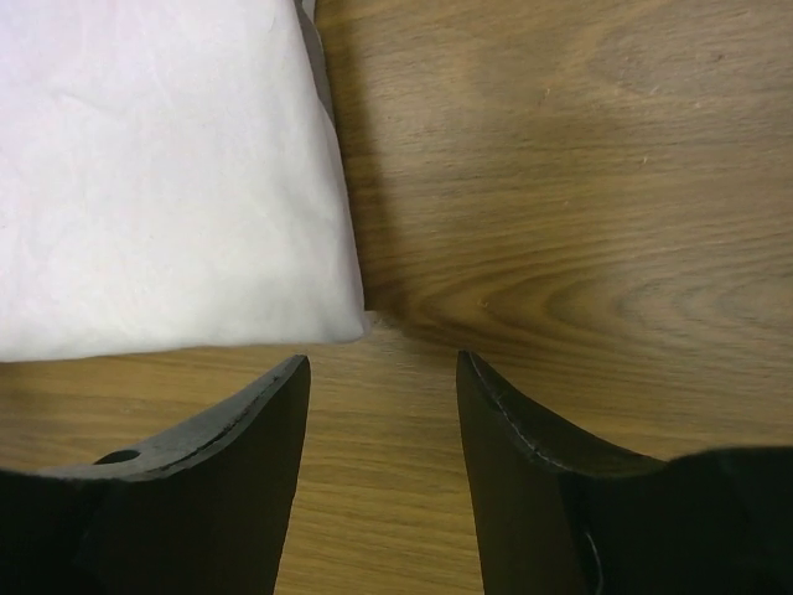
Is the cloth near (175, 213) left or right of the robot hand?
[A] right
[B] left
[B] left
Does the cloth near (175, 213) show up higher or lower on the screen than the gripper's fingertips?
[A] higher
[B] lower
[A] higher
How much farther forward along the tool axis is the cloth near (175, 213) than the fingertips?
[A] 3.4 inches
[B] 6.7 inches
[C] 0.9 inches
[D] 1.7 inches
[D] 1.7 inches
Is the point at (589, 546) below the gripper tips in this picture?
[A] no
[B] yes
[B] yes
